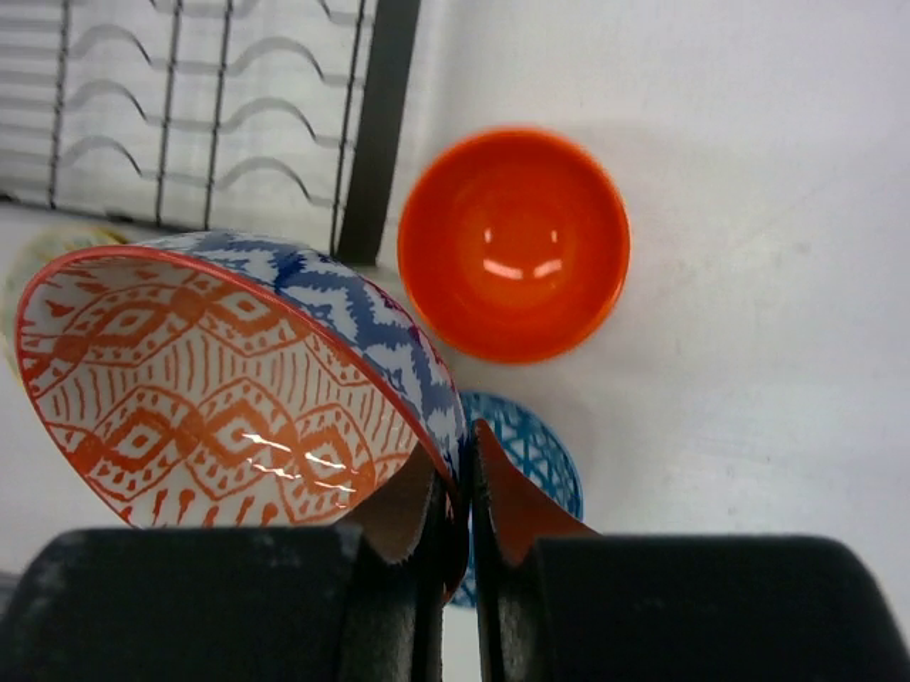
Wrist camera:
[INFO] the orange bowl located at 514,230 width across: 11.0 centimeters
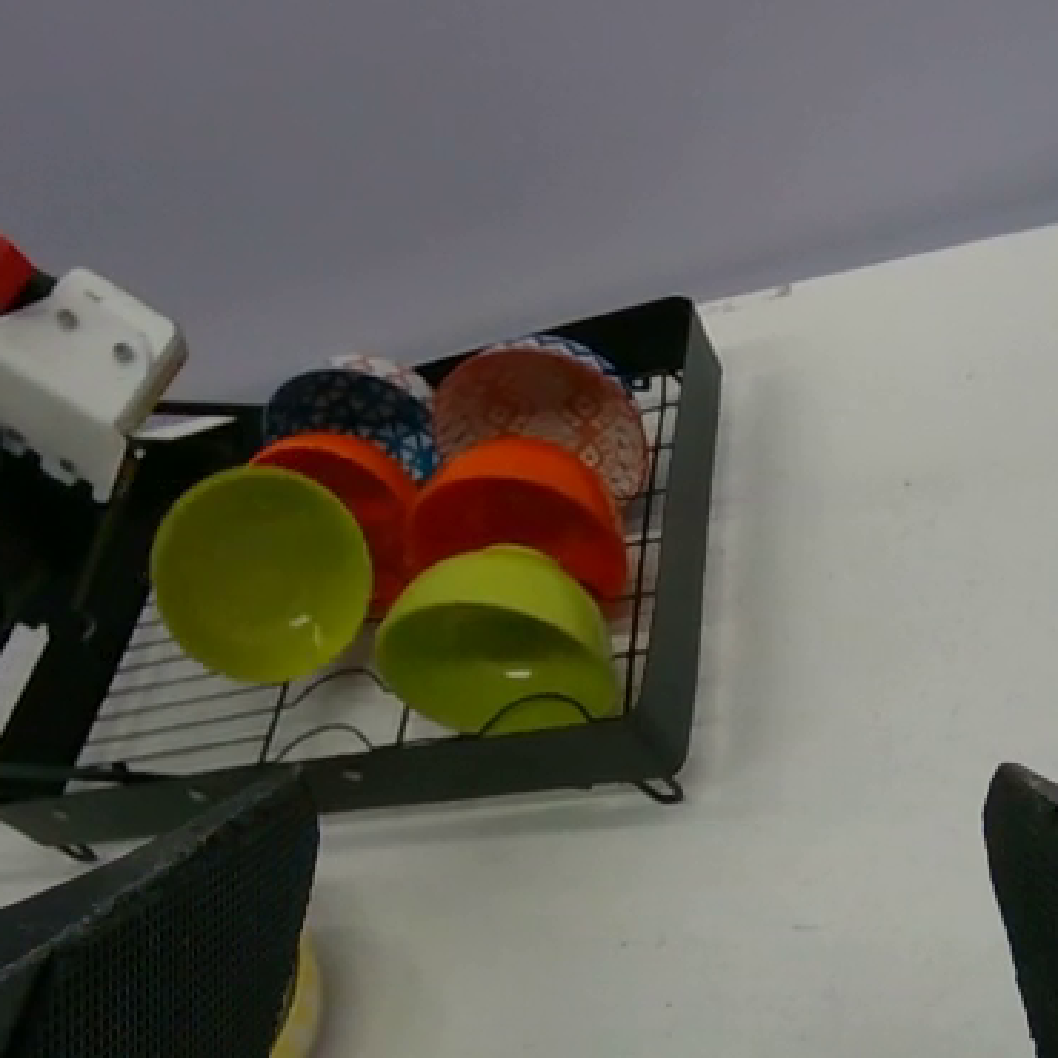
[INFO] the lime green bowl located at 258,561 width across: 10.0 centimeters
